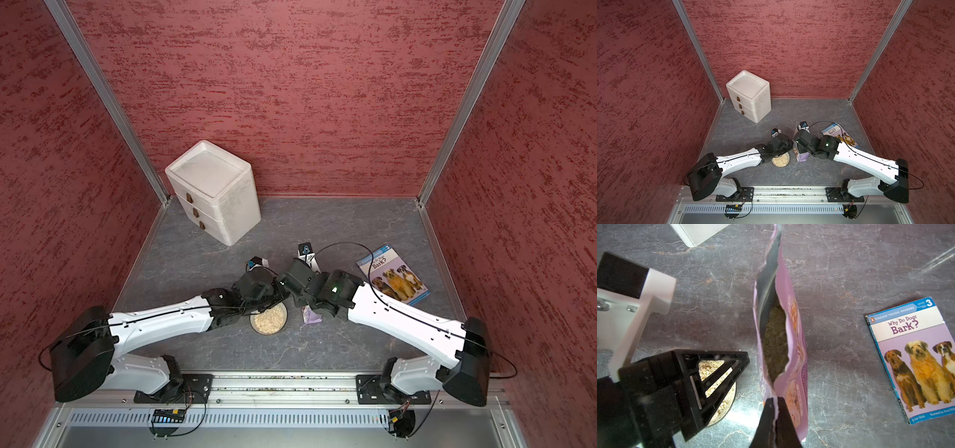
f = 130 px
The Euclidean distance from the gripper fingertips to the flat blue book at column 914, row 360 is 364 millimeters.
